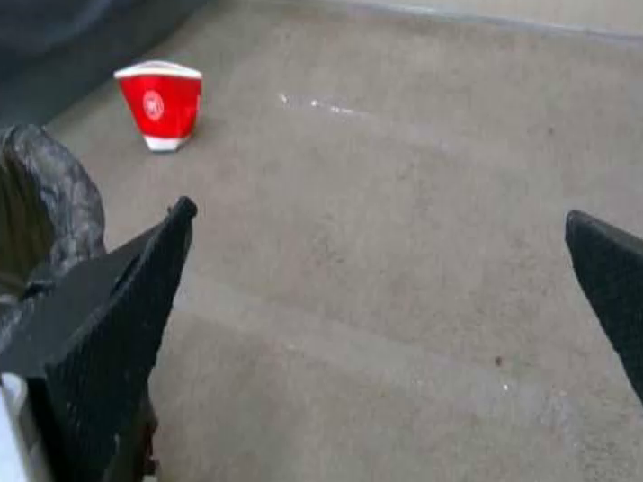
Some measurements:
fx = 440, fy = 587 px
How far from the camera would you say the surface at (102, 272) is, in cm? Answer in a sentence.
Its depth is about 9.2 centimeters.
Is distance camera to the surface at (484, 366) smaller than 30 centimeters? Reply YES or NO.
NO.
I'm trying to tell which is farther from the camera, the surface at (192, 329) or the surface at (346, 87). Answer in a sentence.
The surface at (346, 87) sits farther back.
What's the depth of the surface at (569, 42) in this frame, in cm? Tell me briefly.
Roughly 102.2 centimeters from the viewpoint.
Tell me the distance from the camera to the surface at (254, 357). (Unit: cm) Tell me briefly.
Around 53.0 centimeters.
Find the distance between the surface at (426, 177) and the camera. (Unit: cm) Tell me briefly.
Approximately 72.5 centimeters.
